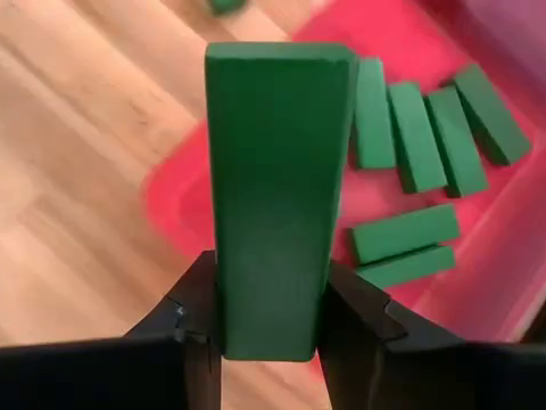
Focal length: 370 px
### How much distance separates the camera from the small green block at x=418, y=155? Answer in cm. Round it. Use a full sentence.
Looking through the camera, the small green block at x=418, y=155 is about 25 centimetres away.

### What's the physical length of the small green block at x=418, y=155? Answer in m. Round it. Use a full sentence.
The real-world length of the small green block at x=418, y=155 comes to approximately 0.07 metres.

